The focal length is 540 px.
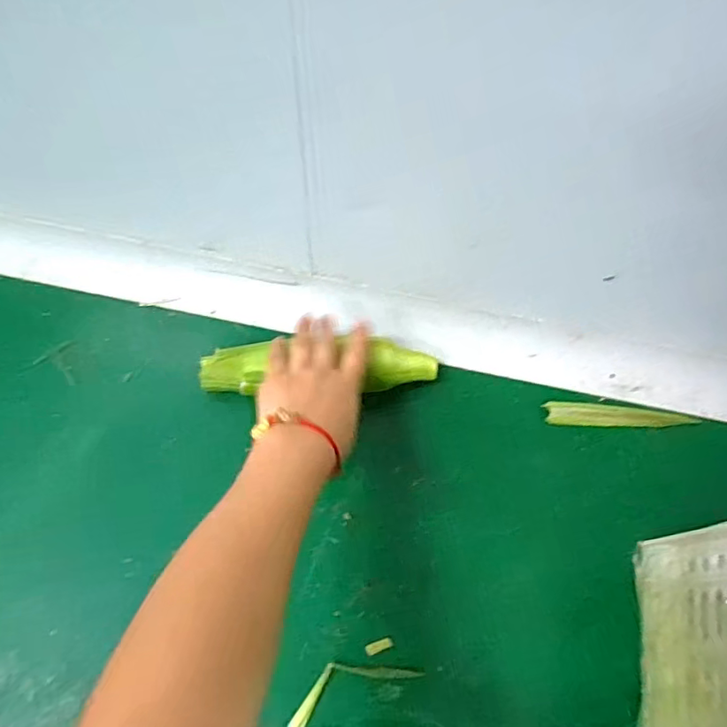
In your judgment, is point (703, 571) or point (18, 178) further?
point (18, 178)

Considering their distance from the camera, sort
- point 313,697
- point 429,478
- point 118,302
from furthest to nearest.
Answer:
point 118,302, point 429,478, point 313,697

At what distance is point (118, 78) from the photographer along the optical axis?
60.6 cm

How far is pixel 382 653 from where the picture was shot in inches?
17.50

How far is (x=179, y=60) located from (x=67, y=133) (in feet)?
0.49

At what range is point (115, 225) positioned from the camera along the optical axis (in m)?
0.60

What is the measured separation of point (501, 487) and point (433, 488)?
0.244 feet

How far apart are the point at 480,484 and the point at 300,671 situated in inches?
9.00

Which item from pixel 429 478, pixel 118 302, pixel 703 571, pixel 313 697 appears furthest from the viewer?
pixel 118 302

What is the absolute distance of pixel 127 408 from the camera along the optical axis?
0.53m

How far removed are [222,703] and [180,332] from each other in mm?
403

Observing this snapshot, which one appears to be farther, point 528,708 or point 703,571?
point 528,708

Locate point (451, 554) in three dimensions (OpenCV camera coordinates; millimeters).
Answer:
(80, 174, 490)

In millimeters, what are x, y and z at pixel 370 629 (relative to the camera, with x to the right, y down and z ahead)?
(6, 225, 456)

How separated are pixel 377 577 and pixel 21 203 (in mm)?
540

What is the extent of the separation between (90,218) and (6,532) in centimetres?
33.3

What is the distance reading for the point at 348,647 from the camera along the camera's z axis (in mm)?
448

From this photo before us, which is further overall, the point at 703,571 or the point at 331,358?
the point at 331,358

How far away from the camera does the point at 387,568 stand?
0.48m

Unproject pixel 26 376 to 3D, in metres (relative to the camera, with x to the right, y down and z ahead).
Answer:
(-0.335, 0.013, 0.536)

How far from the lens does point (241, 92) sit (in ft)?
2.01

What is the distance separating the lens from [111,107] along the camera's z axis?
23.69 inches

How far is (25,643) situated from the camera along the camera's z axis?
44.1 cm
